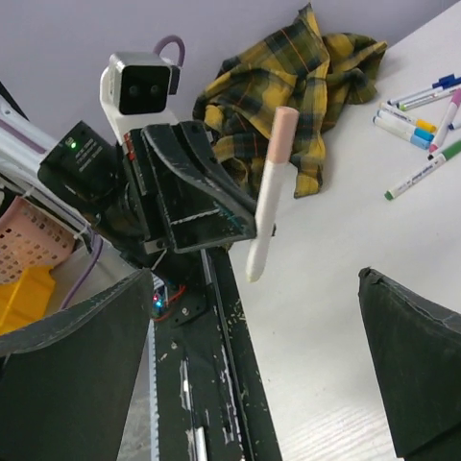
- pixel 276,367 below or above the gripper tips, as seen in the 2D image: below
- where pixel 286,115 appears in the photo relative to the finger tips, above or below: above
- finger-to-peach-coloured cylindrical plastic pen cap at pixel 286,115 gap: 95 mm
